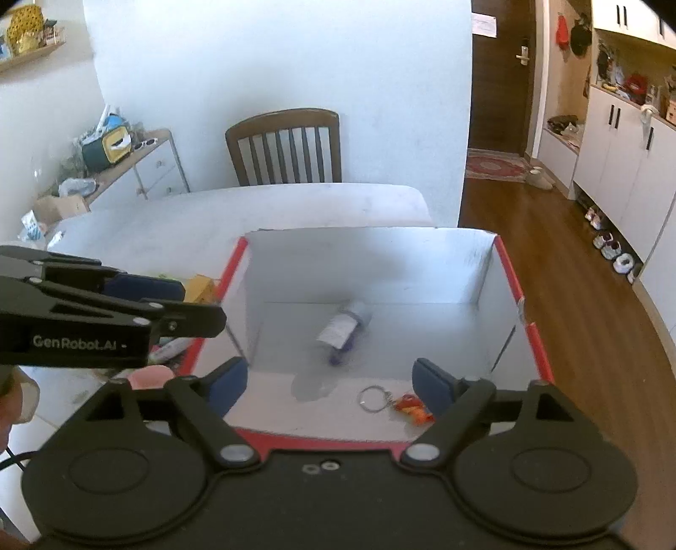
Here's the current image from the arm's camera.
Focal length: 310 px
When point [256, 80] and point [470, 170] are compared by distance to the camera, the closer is point [256, 80].
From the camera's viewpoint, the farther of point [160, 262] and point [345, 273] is point [160, 262].
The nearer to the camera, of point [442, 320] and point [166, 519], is point [166, 519].
